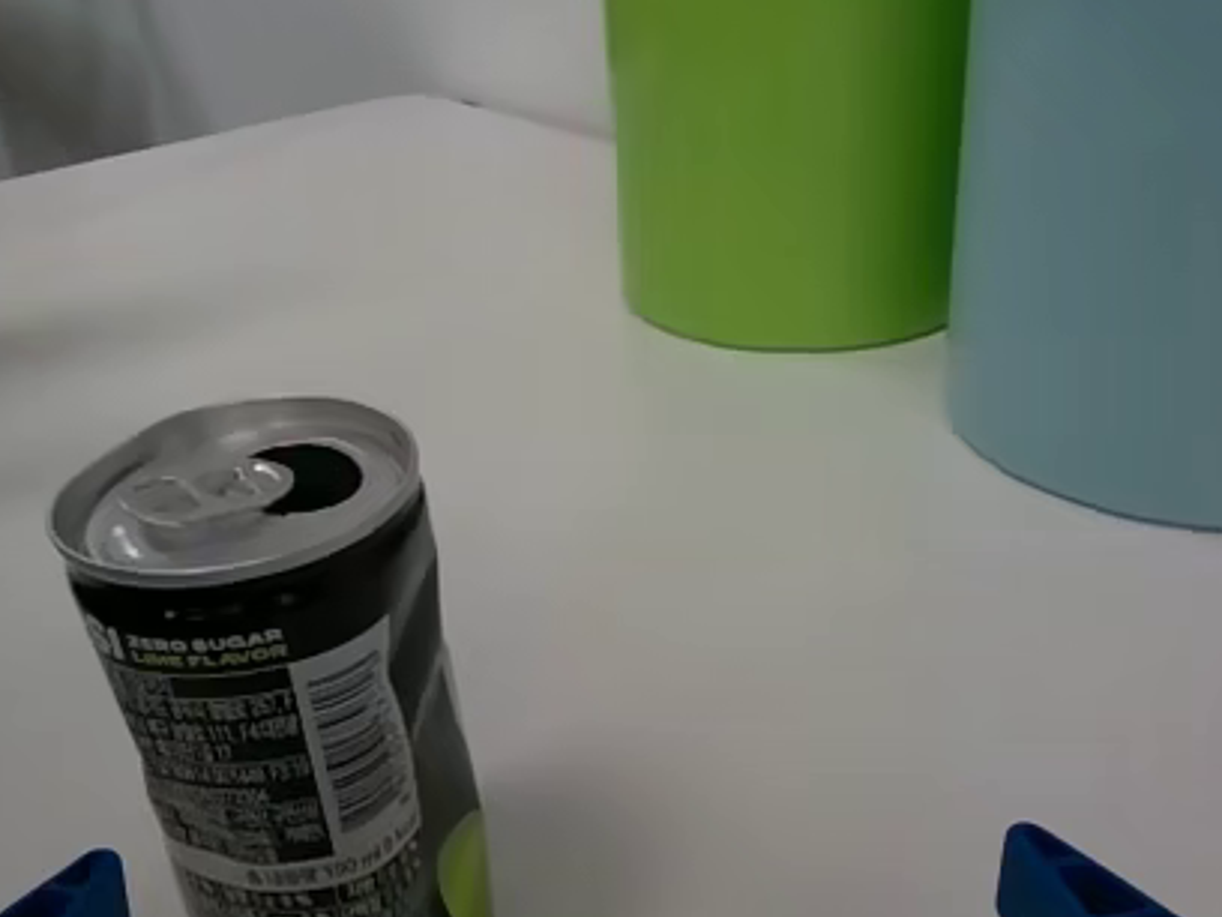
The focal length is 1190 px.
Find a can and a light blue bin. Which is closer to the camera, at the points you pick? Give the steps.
Can: pixel (271, 633), depth ≈ 15.4 cm
Light blue bin: pixel (1121, 274), depth ≈ 30.0 cm
Compare the depths: 15.4 < 30.0
Closer to the camera: can
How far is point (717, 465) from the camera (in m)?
0.372
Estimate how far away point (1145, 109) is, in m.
0.278
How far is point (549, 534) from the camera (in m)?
0.346
